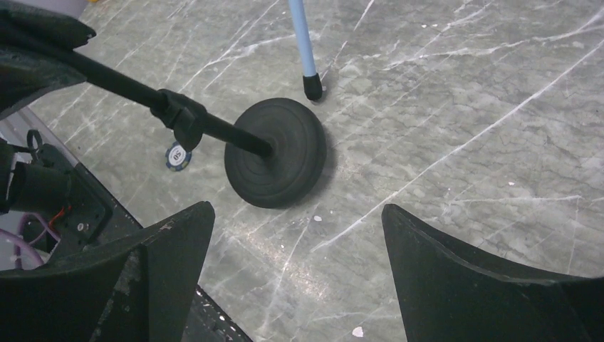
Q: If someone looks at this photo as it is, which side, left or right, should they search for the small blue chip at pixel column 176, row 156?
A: left
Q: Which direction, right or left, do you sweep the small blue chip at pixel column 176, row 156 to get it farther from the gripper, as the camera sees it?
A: left
